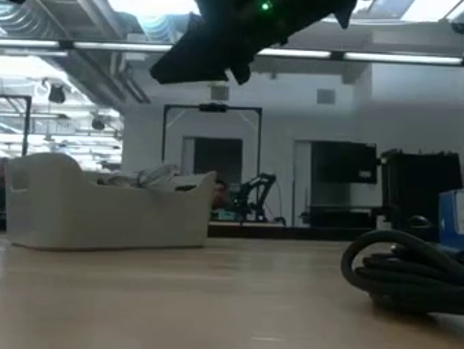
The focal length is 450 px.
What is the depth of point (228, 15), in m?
0.386
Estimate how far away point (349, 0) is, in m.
0.454
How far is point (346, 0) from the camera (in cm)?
45.3
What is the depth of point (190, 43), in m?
0.458
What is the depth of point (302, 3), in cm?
45.2
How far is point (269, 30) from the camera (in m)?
0.459
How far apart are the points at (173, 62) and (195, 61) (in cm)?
2.5
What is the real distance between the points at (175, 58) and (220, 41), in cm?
8.0
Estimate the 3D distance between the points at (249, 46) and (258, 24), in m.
0.024
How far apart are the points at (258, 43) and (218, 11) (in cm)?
8.6
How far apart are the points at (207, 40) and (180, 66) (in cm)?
4.4
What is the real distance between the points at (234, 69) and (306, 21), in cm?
12.9
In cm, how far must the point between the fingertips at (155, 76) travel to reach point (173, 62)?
3.4
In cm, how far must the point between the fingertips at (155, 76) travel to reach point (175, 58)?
3.7
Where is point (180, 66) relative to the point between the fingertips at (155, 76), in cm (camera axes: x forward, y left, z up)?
-2.5, -3.1, 0.5
